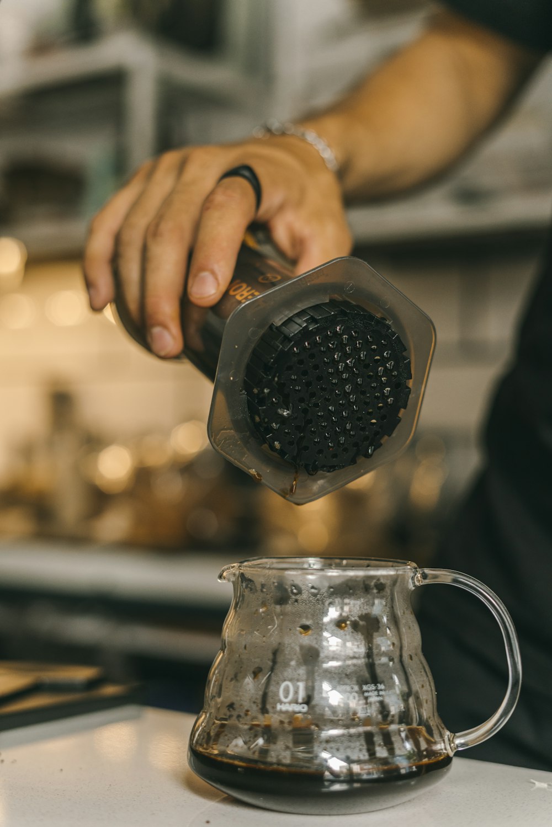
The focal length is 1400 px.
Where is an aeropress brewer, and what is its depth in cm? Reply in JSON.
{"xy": [307, 369], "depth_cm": 55.9}
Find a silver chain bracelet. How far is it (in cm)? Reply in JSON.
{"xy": [301, 135], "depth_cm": 76.1}
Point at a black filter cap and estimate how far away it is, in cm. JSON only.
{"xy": [327, 386], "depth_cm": 56.3}
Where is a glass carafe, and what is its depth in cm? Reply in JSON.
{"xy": [330, 686], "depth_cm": 51.5}
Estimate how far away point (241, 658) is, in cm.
53.3
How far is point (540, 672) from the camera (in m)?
0.738
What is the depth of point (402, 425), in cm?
60.0
